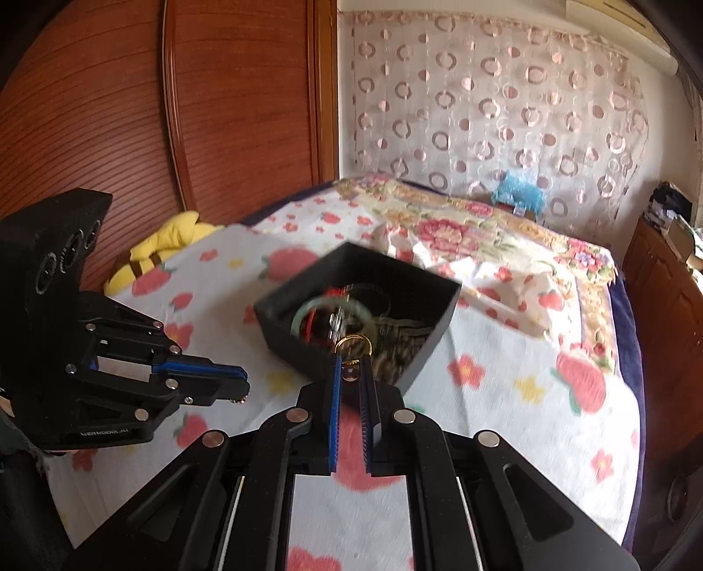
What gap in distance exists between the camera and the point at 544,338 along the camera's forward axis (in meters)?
0.45

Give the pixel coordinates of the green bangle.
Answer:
(334, 310)

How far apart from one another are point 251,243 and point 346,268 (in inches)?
7.62

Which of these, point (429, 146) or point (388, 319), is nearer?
point (388, 319)

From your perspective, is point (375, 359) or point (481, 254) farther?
point (481, 254)

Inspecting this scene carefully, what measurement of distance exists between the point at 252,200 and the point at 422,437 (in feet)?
3.71

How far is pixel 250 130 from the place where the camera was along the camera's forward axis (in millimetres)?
860

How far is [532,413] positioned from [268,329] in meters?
0.23

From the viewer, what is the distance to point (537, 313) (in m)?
0.54

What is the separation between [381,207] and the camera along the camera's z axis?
114.3cm

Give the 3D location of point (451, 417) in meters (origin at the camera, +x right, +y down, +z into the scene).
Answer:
(0.079, 0.094, 0.186)

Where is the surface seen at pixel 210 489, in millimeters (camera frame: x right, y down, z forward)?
(-33, 46, 45)

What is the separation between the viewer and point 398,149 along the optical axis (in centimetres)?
186.0

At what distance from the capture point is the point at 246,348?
0.24 meters

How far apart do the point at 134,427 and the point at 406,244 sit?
862 millimetres

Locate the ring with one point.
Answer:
[354,343]

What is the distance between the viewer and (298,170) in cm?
116.9

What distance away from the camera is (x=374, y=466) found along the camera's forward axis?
64 millimetres

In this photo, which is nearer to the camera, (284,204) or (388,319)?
(388,319)

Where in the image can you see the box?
[435,334]
